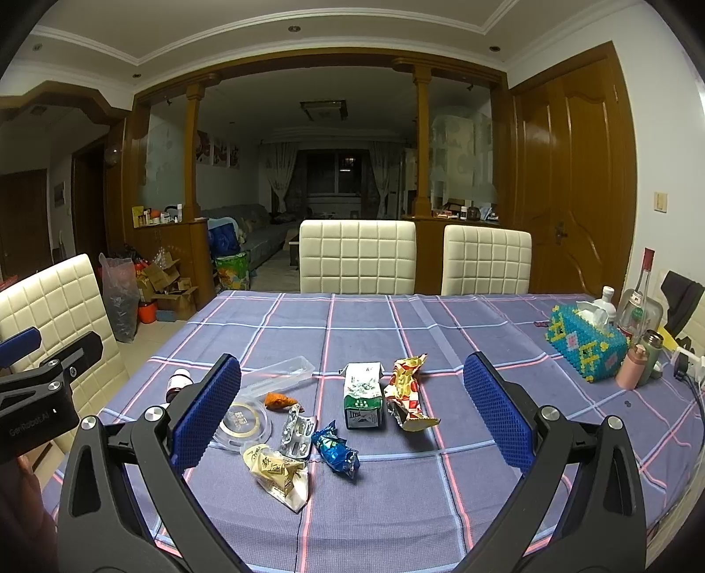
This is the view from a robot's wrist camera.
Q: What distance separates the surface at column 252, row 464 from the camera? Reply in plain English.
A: Looking through the camera, the surface at column 252, row 464 is about 0.23 meters away.
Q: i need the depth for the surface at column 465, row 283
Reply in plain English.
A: As far as I can tell, the surface at column 465, row 283 is 0.90 meters from the camera.
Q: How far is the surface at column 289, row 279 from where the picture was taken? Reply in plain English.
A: The surface at column 289, row 279 appears at a camera distance of 3.23 meters.
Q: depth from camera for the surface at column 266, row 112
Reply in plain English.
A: The camera is separated from the surface at column 266, row 112 by 3.57 meters.
